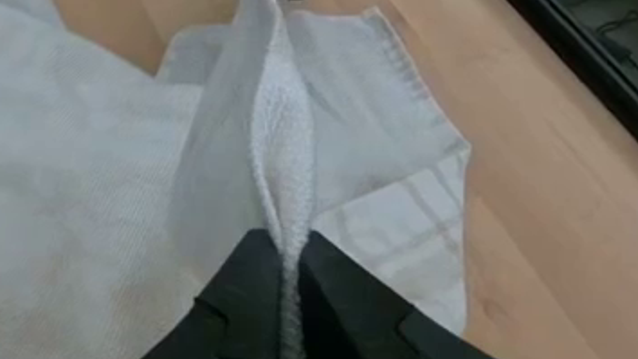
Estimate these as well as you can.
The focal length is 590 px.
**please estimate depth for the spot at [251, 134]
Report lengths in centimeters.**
It's 11.5 centimeters away.

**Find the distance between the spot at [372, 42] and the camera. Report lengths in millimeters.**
Maybe 422 millimeters.

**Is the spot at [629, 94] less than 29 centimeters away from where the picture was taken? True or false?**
False

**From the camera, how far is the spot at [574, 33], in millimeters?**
About 482 millimeters.

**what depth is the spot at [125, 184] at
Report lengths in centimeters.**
Roughly 29.3 centimeters from the viewpoint.

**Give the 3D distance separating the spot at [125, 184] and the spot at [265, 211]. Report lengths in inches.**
Looks like 8.2 inches.

